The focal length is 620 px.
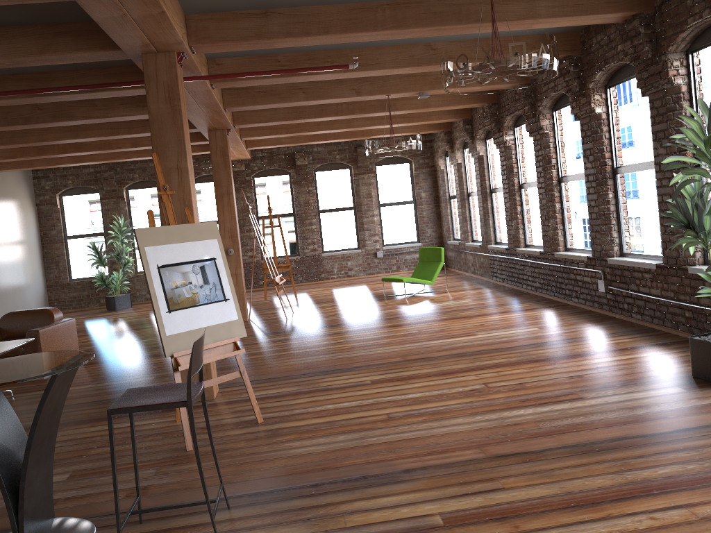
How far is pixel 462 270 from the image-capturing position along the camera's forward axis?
13.6 meters

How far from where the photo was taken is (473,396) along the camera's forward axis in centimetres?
477

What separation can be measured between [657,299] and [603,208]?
1.41 metres

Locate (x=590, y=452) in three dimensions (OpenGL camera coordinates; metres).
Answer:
(1.34, -1.23, -3.52)

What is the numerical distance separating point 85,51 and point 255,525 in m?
4.17

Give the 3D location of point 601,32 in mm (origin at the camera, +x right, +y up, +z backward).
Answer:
(2723, 2278, -6805)

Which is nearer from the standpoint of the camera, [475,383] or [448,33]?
[475,383]

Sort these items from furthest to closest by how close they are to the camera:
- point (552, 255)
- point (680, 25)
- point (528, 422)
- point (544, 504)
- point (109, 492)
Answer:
point (552, 255) > point (680, 25) > point (528, 422) > point (109, 492) > point (544, 504)

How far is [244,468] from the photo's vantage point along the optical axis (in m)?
3.82

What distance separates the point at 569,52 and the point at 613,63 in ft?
2.44

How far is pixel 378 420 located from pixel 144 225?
11.4 metres

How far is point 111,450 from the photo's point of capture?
2834 millimetres

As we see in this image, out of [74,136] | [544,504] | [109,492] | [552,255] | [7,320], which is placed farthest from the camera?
[74,136]

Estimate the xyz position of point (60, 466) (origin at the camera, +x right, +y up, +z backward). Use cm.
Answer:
(-201, -156, -419)

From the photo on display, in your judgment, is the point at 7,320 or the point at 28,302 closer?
the point at 7,320

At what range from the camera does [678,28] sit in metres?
5.51

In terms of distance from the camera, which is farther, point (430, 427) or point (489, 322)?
point (489, 322)

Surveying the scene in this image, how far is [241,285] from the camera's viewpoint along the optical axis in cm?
980

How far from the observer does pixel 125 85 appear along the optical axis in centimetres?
610

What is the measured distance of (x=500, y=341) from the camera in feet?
21.6

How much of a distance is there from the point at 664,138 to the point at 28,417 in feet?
21.2

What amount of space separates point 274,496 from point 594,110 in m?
5.82

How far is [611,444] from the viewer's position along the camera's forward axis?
3.60 m
